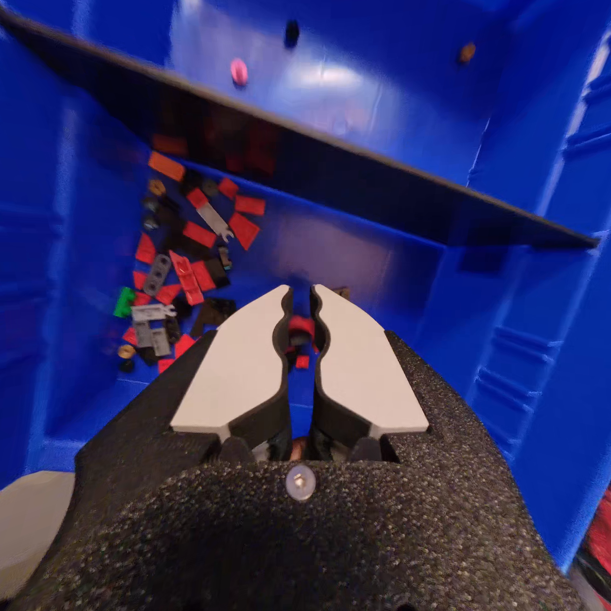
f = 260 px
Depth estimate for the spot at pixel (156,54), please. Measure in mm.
Around 117 millimetres.
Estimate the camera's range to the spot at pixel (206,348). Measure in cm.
Around 8.6 centimetres.
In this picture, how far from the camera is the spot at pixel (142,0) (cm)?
Around 10.1 centimetres.
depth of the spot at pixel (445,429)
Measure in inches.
Around 2.5 inches.
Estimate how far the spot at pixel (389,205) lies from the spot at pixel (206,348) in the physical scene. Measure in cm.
Around 10.1 centimetres.
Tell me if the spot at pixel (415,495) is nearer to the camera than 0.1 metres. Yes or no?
Yes.
